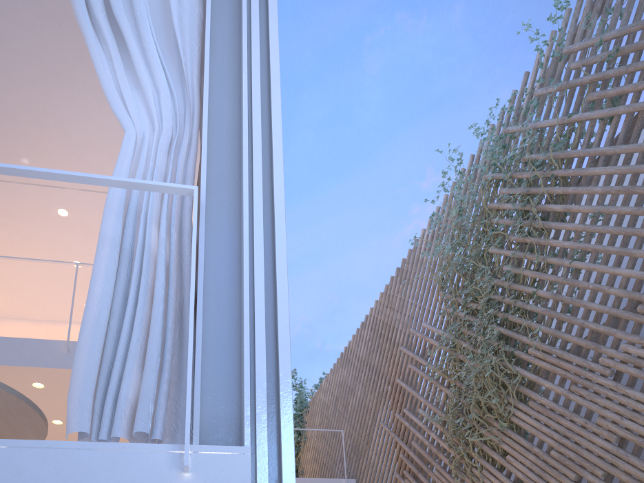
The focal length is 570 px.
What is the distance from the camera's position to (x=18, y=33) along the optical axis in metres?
2.96

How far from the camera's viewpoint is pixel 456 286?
12.3 ft

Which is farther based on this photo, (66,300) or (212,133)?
(66,300)

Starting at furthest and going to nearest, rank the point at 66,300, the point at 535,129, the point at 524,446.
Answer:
the point at 66,300, the point at 535,129, the point at 524,446

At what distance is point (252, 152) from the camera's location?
49.8 inches

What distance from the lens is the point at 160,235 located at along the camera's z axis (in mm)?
1193

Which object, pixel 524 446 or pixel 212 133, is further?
pixel 524 446

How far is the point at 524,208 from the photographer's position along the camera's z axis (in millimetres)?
3304

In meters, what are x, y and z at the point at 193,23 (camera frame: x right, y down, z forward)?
(-0.31, -0.49, 1.66)

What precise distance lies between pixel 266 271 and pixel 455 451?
2.55 m

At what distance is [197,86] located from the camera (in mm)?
1525

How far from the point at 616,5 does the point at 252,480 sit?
306 cm

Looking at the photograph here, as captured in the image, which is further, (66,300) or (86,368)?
(66,300)

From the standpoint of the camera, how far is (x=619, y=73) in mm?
2902

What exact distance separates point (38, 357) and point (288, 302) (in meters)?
2.29

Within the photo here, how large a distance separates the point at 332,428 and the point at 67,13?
408 cm

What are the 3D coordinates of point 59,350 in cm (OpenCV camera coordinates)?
(-133, 52, 287)

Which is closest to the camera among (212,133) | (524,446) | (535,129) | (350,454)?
(212,133)

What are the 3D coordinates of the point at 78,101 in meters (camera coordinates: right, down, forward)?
(-1.20, -0.63, 3.20)

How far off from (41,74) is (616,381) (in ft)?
9.70

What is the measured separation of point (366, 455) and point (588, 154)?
9.50 feet

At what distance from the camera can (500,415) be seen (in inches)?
118

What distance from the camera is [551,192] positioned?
3.12 m
